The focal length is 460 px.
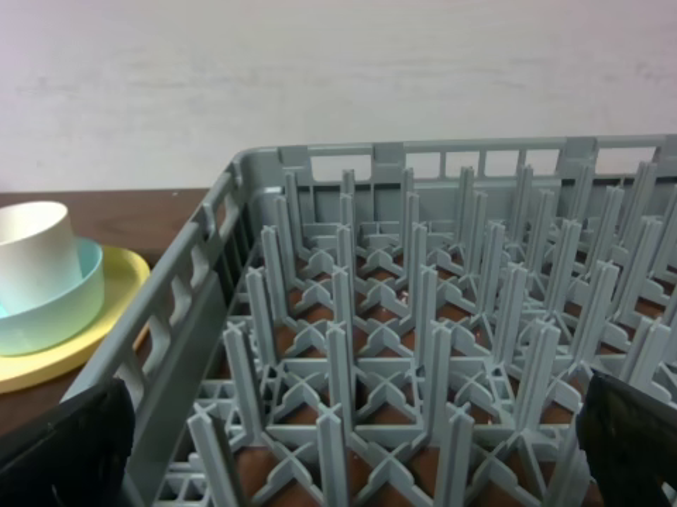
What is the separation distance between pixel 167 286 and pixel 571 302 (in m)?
0.305

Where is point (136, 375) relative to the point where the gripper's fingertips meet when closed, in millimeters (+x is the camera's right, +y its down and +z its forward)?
(-105, 28, 139)

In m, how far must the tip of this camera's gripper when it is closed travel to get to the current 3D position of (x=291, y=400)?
0.207

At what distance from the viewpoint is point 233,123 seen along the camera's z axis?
0.592m

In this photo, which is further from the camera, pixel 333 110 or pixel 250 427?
pixel 333 110

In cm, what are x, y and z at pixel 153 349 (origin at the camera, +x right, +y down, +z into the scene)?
(-10.7, 5.6, 26.5)

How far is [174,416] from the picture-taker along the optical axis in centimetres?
26.9

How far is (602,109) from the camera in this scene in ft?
1.778

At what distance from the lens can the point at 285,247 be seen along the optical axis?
1.343 feet

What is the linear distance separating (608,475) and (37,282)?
1.281 ft

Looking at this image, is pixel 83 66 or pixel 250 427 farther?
pixel 83 66

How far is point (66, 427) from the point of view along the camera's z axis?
2.94 inches

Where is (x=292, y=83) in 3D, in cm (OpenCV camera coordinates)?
(-5.6, -20.8, 55.9)

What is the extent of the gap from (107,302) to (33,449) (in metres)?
0.375

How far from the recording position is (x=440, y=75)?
539 mm

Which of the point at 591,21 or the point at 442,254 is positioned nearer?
the point at 442,254

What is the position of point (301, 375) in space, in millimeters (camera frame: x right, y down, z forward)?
(-26, 84, 316)

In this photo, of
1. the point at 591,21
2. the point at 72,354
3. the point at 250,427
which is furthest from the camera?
the point at 591,21

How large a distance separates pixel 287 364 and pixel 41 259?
0.204 meters

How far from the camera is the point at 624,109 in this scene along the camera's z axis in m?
0.540

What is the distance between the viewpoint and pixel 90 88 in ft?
1.916

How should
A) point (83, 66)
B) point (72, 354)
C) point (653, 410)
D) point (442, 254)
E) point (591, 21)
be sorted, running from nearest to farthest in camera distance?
point (653, 410), point (72, 354), point (442, 254), point (591, 21), point (83, 66)

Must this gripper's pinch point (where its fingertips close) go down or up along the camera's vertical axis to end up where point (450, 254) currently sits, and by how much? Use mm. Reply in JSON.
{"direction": "up", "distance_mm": 34}

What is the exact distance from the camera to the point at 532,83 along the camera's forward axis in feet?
1.751

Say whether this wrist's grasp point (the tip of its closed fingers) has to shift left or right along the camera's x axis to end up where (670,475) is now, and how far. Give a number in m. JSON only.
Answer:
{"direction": "right", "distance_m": 0.050}

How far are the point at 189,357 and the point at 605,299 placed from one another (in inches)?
10.32

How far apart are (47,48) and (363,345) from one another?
0.543 m
